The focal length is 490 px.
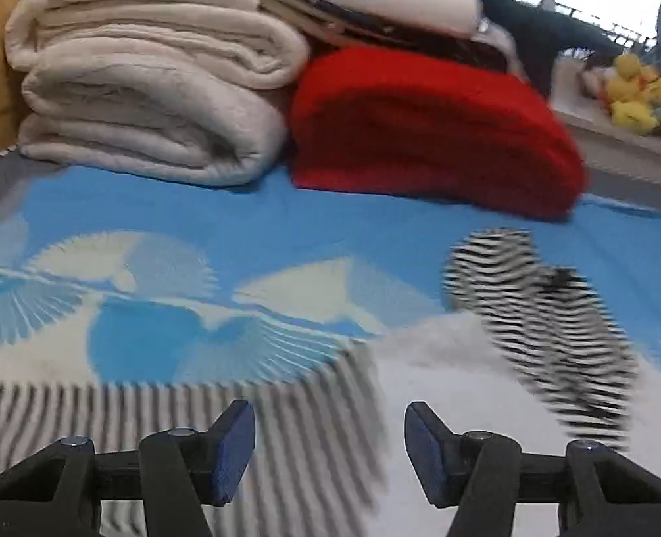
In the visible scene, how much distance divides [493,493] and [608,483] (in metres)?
0.026

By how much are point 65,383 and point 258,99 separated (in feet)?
1.935

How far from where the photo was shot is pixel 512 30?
0.906 m

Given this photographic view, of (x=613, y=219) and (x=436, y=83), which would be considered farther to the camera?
(x=613, y=219)

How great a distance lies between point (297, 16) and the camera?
2.679ft

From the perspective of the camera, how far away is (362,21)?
82.0 centimetres

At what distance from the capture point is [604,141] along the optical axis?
4.225 feet

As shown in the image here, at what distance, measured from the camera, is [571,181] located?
845mm

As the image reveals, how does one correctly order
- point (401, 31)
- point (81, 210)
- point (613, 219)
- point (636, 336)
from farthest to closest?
point (613, 219), point (401, 31), point (81, 210), point (636, 336)

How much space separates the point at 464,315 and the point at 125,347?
0.368m

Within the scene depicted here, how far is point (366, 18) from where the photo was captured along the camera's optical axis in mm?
817

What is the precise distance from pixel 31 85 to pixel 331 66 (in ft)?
1.906

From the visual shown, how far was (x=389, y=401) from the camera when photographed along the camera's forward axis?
44.3 centimetres

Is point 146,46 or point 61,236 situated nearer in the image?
point 61,236

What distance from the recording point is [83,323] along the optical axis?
496mm

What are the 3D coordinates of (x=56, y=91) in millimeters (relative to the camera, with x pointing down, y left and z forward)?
(-345, 521, 792)

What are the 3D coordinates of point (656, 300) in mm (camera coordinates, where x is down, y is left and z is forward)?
(48, -550, 698)

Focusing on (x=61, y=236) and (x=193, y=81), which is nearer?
(x=61, y=236)

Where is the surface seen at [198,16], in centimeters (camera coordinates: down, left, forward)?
(-44.9, 23.3, 76.8)

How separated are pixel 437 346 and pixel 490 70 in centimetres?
61.6

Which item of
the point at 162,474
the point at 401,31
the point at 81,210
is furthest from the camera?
the point at 401,31

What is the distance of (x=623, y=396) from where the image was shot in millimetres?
487

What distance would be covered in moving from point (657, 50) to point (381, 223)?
5.958ft
